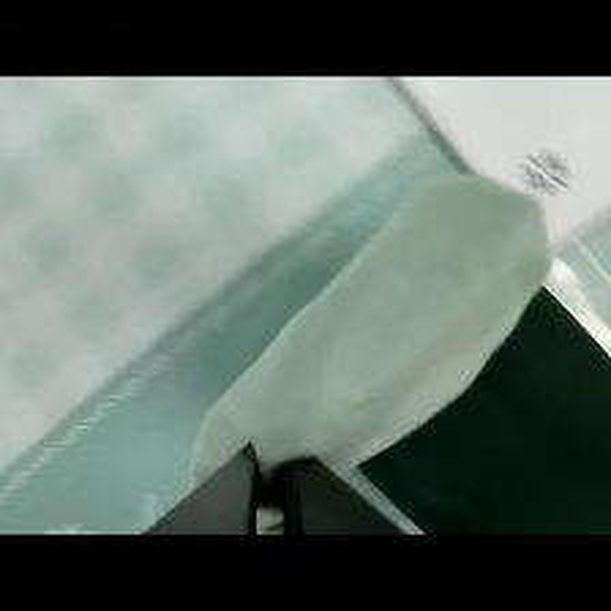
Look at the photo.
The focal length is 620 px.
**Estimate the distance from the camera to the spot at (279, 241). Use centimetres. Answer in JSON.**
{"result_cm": 55.4}

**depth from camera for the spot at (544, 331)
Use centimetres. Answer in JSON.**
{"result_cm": 46.0}

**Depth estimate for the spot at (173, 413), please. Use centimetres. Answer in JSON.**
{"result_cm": 58.1}

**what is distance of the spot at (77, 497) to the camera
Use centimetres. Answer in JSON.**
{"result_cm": 59.7}

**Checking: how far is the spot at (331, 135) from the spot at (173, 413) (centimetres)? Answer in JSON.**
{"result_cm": 28.7}

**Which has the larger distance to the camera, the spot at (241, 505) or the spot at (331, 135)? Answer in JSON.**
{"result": "spot at (331, 135)"}

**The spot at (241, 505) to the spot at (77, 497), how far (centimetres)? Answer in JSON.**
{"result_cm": 49.5}

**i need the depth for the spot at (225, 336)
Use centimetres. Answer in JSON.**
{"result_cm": 56.9}

